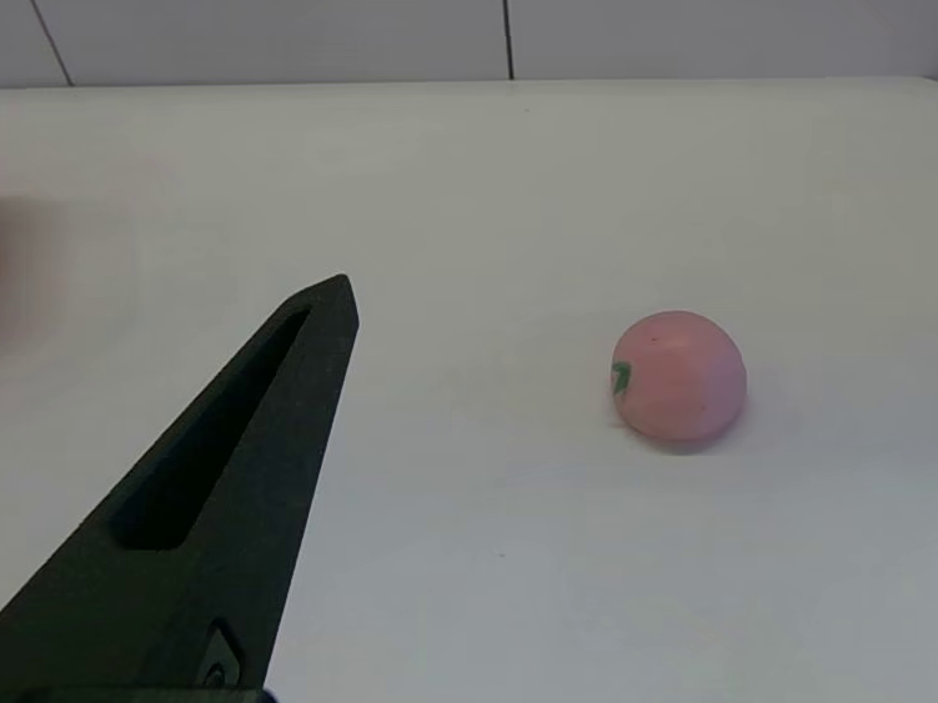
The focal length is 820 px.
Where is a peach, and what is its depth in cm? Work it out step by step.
Pixel: (680, 376)
Opposite edges: (679, 311), (679, 450)
Size in pixels = 450 - 311 = 139 px
Real size ~ 7.0 cm
Depth = focal length * real size / size in pixels = 820 * 7.0 / 139 = 41.3 cm
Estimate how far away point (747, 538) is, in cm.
37.0
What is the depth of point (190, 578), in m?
0.073
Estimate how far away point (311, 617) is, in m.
0.348
